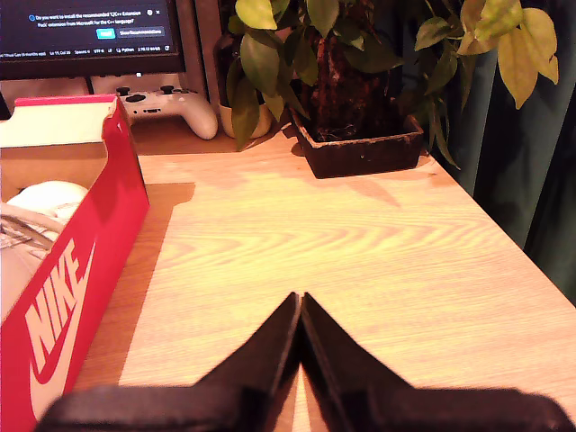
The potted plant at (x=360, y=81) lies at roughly 46.3 centimeters from the camera.
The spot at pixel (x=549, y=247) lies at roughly 65.6 centimeters from the camera.
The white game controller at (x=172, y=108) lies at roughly 52.7 centimeters from the camera.
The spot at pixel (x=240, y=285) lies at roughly 30.8 centimeters from the camera.
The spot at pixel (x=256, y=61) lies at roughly 38.7 centimeters from the camera.
